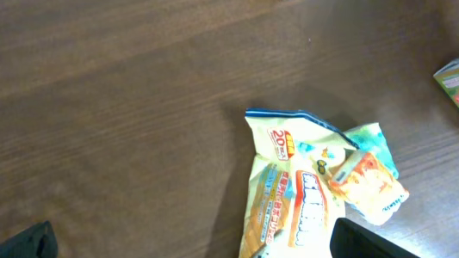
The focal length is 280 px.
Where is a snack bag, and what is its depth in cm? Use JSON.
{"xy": [363, 183], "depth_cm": 30.4}
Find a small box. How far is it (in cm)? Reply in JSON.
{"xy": [451, 76], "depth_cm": 37.5}
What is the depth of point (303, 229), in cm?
29.2
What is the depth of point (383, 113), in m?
0.372
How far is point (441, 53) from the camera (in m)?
0.387
